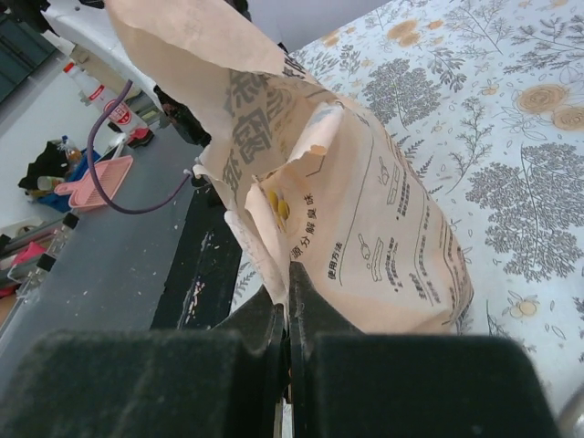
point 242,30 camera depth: 144 millimeters.
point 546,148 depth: 304 millimeters.
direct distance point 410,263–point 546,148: 224 millimeters.
